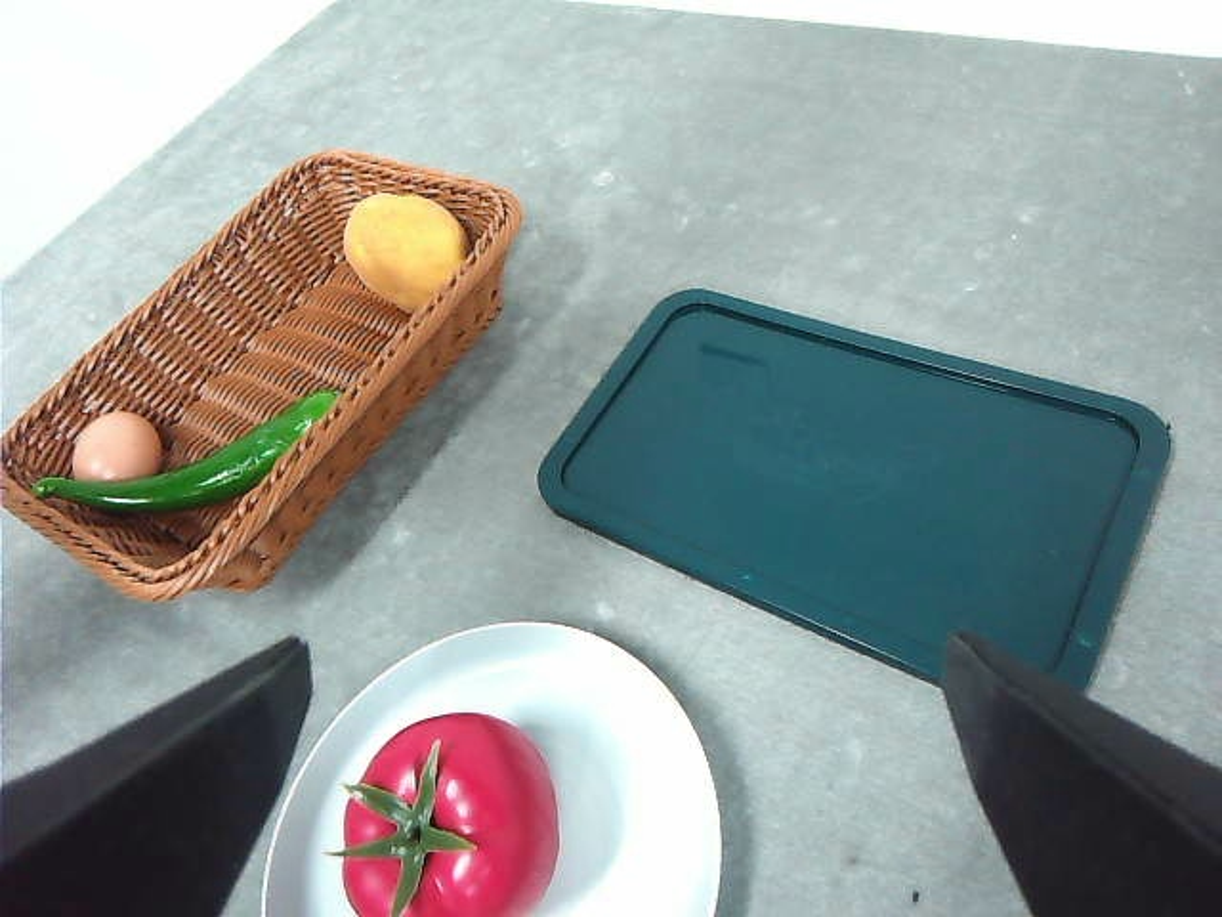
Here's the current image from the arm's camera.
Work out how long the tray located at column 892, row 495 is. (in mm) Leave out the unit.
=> 265
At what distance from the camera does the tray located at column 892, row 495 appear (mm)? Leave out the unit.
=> 399
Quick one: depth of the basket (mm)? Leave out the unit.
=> 562
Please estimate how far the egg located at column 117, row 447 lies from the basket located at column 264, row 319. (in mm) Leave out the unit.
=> 130
